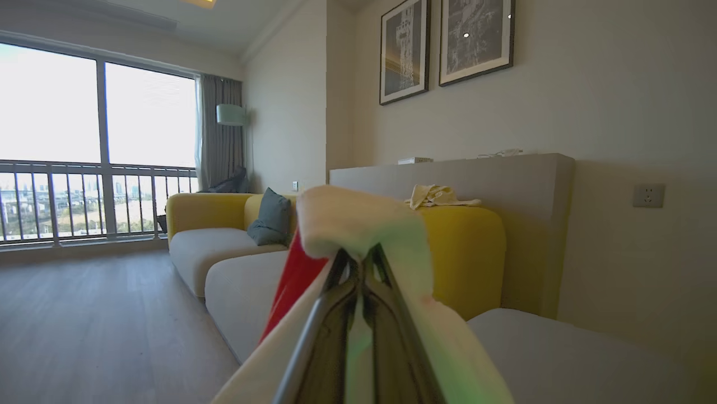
### Estimate depth: the spot at pixel (250, 36). (Unit: cm) Answer in JSON.
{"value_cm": 286.8}

### need distance the spot at pixel (527, 203) to the spot at pixel (632, 218)
(Unit: cm) Answer in JSON.
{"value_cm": 39.1}

### Less than 49 cm from the camera: is that where the spot at pixel (569, 30) is? Answer in JSON.
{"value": false}

### For this image, determine the depth of the spot at pixel (632, 218). (Unit: cm) Answer in JSON.
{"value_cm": 96.2}

### Of the spot at pixel (483, 186) and the spot at pixel (143, 32), which sits deeper in the scene? Answer in JSON.
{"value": "spot at pixel (143, 32)"}

### The spot at pixel (527, 203) — depth in cm? Answer in JSON.
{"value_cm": 97.2}

### How far away does the spot at pixel (217, 374) sit from the point where this was shot in cm? Answer in JSON.
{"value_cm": 107.3}

### How far do you reckon the spot at pixel (483, 186) is from the spot at pixel (143, 32) in cm? Answer in JSON.
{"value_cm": 357.8}

